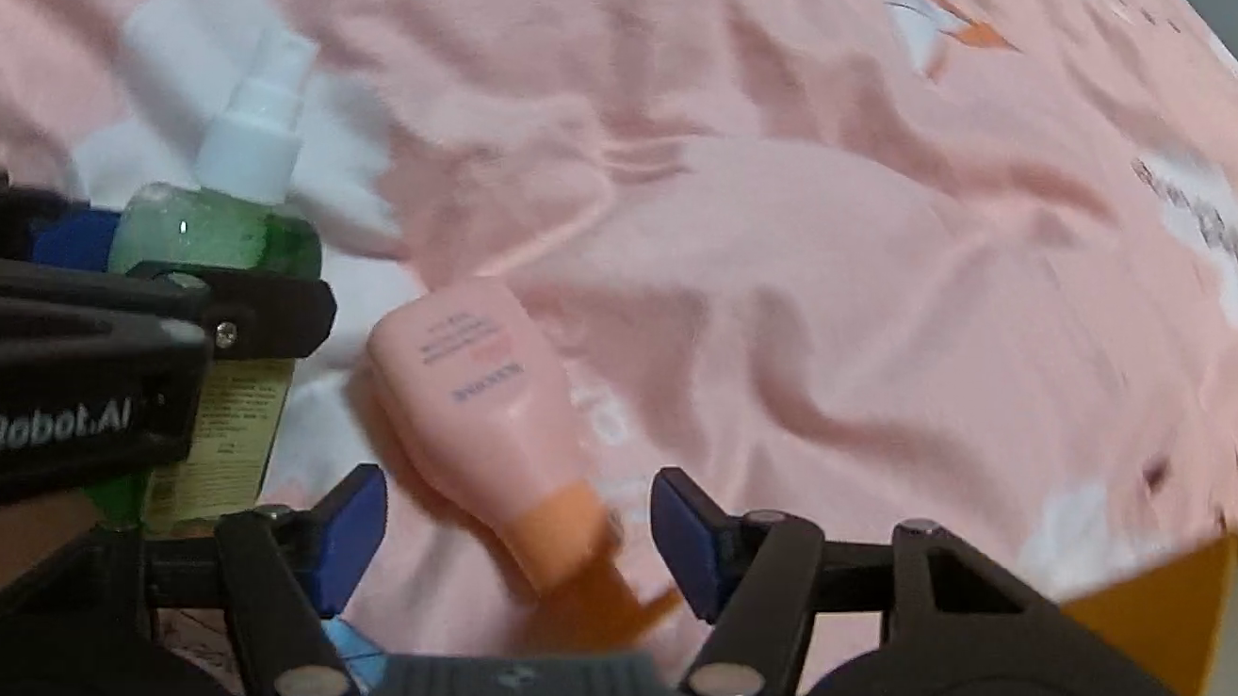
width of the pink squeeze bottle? 1.7 in
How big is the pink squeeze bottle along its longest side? 3.2 in
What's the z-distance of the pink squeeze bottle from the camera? 6.9 in
